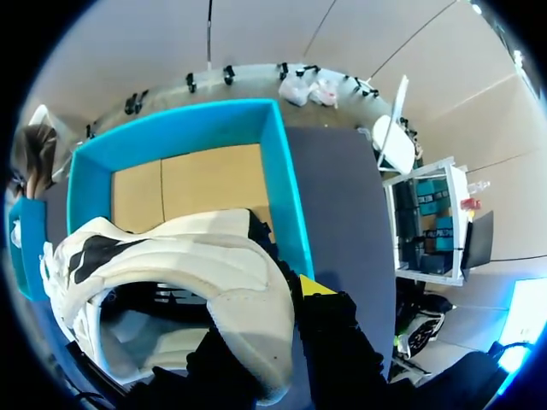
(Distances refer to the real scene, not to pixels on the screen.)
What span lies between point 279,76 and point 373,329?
1854mm

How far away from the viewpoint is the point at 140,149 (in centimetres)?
23.4

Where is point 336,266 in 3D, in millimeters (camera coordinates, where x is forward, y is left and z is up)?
(373, -112, -124)

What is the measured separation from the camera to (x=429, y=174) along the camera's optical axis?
3.234ft

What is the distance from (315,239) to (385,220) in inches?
8.44

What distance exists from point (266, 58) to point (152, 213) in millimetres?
1572

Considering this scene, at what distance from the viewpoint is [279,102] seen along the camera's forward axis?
1293 millimetres

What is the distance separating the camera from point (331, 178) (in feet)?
1.306

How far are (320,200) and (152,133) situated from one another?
351 mm

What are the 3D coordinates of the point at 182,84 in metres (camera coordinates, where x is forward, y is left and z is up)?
(1.066, 0.876, 1.064)

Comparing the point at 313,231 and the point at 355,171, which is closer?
the point at 313,231

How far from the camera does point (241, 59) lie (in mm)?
1060

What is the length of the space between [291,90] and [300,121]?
0.270 m

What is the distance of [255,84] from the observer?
1.253 meters

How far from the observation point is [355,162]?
42.5 cm

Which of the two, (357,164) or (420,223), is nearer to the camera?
(357,164)

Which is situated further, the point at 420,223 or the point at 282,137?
the point at 420,223

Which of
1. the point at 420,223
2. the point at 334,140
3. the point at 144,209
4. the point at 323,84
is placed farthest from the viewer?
the point at 323,84

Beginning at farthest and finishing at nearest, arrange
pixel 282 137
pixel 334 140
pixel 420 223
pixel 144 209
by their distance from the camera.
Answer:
pixel 420 223 → pixel 334 140 → pixel 144 209 → pixel 282 137

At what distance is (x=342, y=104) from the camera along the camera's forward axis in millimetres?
1482

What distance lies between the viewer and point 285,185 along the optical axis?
0.240 metres

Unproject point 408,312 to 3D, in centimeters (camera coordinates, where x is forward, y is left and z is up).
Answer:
(106.1, -102.2, -85.3)

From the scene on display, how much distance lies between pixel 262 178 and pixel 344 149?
0.225 m
